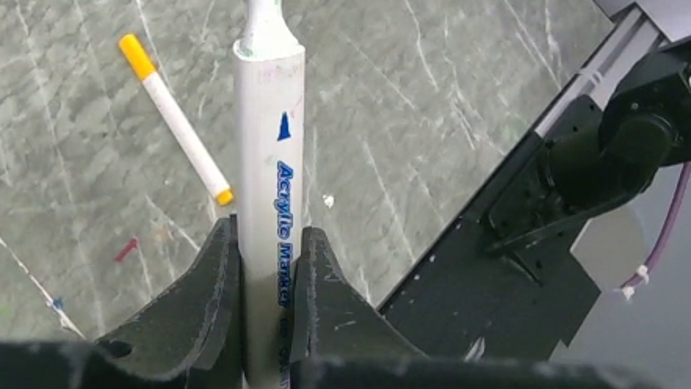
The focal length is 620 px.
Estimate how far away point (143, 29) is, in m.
0.400
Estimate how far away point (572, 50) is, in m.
0.599
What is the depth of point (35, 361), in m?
0.036
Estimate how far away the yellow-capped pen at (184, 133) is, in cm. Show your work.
Actual span ≈ 12.2 cm
Endpoints: (125, 37), (227, 202)
Apparent span = sqrt((227 - 125)^2 + (202 - 37)^2) = 194 px
Distance = focal length * actual span / apparent span = 620 * 12.2 / 194 = 39.0 cm
